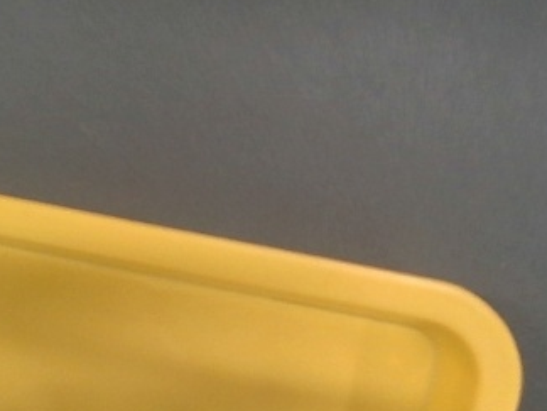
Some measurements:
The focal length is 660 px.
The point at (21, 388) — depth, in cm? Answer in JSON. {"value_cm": 26.1}
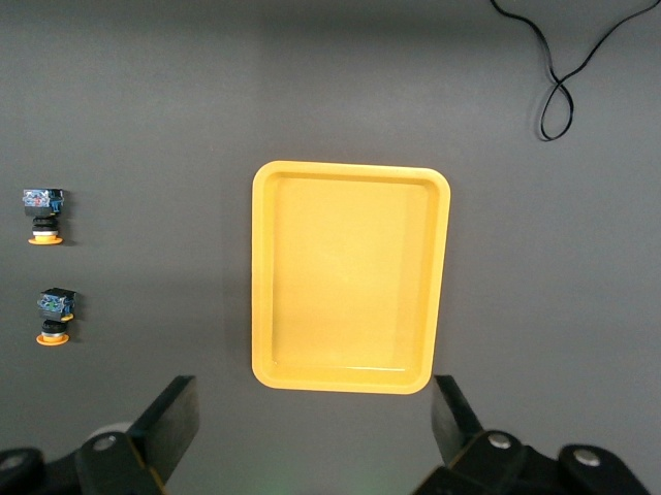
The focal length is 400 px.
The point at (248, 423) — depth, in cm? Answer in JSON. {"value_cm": 64.1}
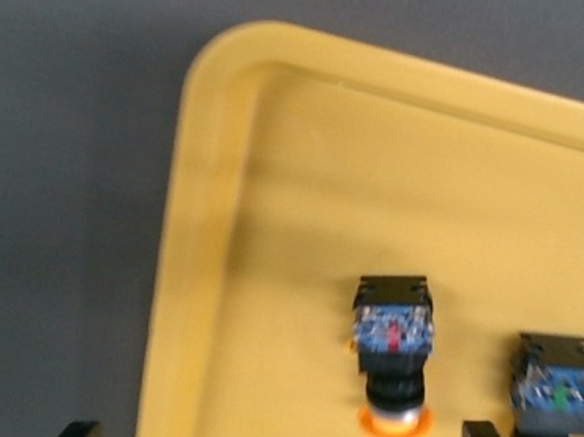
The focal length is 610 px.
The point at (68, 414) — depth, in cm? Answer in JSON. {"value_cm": 36.8}
